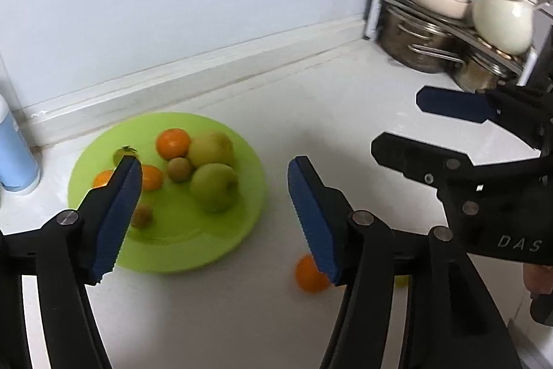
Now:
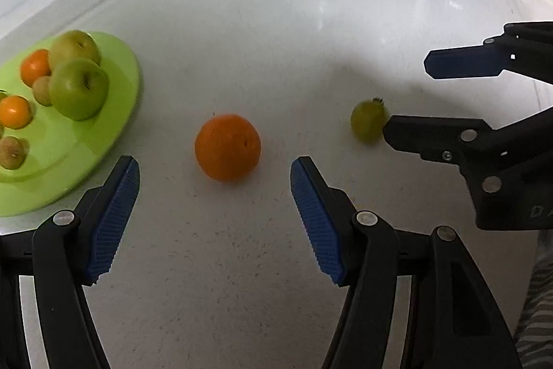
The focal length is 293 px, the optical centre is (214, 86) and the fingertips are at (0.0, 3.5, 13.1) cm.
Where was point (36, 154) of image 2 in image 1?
[159, 221]
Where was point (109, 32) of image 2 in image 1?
[233, 124]
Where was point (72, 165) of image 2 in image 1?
[194, 249]
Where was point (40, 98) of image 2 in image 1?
[173, 175]
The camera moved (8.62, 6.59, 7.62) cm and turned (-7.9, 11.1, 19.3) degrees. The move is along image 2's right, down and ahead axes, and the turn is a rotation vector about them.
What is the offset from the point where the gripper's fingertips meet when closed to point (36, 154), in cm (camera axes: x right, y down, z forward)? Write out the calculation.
Match in image 1: (159, 221)
Lens distortion: too large to triangulate
Depth by eye: about 21.0 cm
Right of the camera: about -15.1 cm
Down from the camera: about 5.7 cm
Offset = (right, down, depth) - fingertips = (-15.1, 5.7, 21.0) - (0.0, 3.5, 13.1) = (-15.1, 2.2, 7.9) cm
Between the fingers? no
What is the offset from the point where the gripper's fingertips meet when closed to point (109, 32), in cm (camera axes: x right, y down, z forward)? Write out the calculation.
Match in image 1: (233, 124)
Lens distortion: too large to triangulate
Depth by eye: about 33.9 cm
Right of the camera: about -13.0 cm
Down from the camera: about -6.6 cm
Offset = (right, down, depth) - fingertips = (-13.0, -6.6, 33.9) - (0.0, 3.5, 13.1) = (-13.0, -10.1, 20.8) cm
Between the fingers? no
